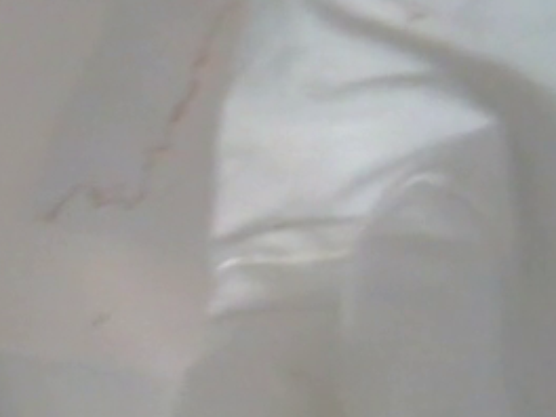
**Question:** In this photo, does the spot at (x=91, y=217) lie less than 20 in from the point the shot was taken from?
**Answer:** Yes

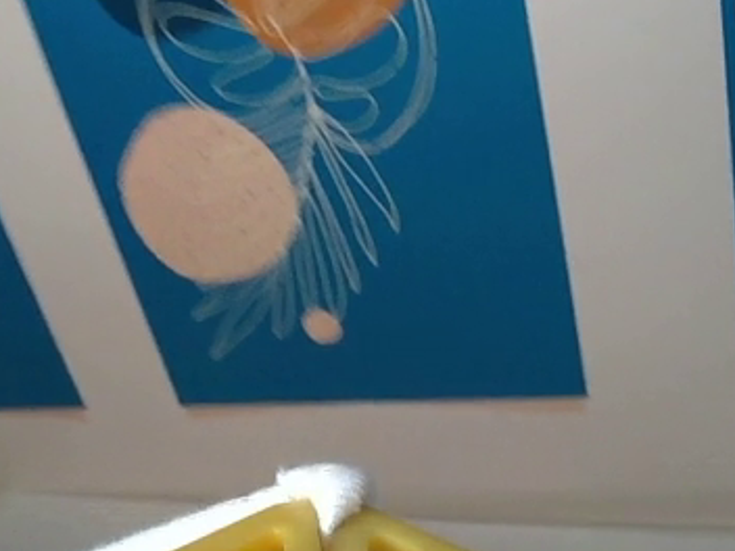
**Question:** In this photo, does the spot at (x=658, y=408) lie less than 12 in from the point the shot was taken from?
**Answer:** No

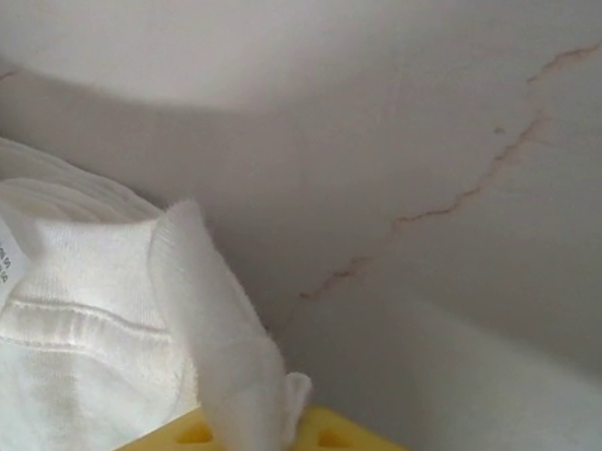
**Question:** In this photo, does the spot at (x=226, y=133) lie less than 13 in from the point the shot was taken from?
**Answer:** Yes

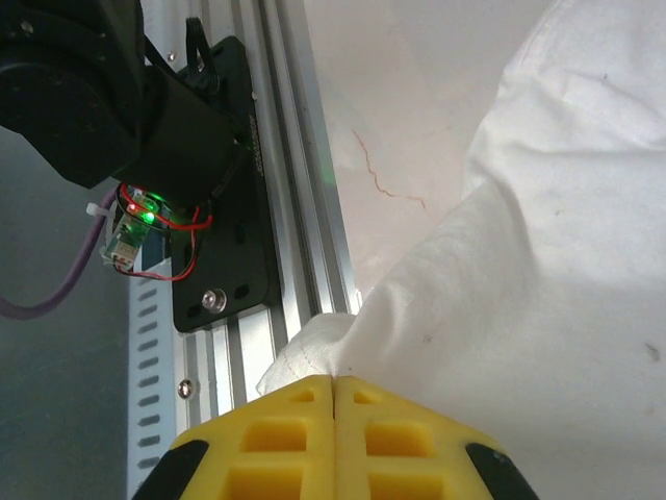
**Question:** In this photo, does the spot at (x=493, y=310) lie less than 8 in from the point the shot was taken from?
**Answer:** Yes

